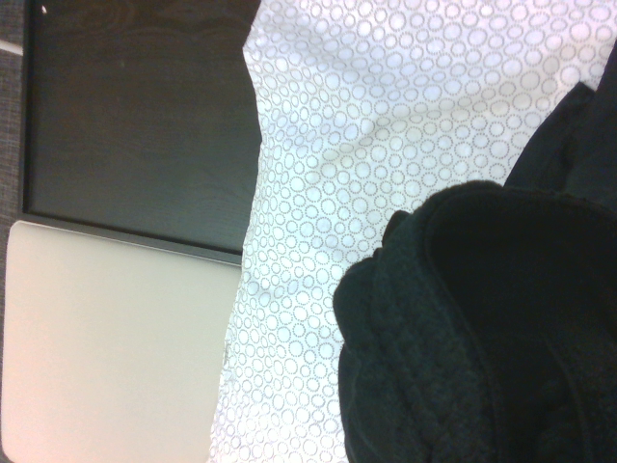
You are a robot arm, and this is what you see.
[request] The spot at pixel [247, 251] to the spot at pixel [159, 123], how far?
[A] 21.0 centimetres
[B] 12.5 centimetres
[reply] [A]
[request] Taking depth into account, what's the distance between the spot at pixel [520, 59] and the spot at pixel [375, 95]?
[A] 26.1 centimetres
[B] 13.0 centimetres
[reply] [B]
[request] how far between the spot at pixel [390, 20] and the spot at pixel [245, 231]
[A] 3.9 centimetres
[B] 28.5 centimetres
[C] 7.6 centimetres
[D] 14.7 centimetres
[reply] [B]
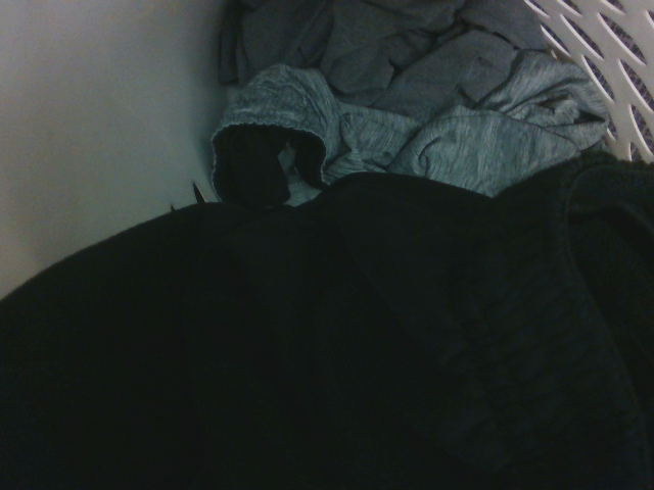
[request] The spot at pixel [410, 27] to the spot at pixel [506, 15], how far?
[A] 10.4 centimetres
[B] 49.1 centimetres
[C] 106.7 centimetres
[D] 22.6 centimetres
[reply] [A]
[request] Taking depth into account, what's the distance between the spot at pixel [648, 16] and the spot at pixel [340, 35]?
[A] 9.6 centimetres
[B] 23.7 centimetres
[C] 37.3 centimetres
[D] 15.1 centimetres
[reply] [B]
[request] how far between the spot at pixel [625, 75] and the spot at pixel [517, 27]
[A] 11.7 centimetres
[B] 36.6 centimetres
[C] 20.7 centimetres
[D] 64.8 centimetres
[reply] [A]
